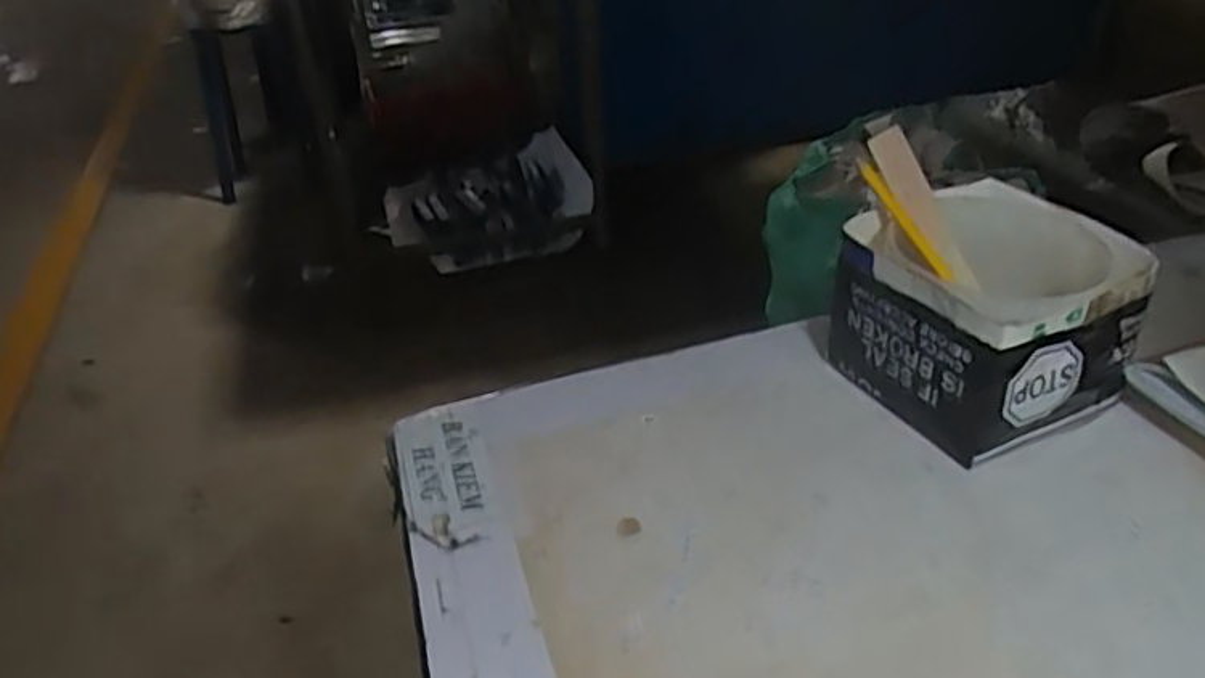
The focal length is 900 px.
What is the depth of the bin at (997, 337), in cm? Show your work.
Edge pixels: (829, 312), (1147, 310)
True size ≈ 19.4 cm
Apparent size = √((1147 - 829)² + (312 - 310)²) = 318 px
Depth = focal length · true size / apparent size = 900 · 19.4 / 318 = 54.9 cm
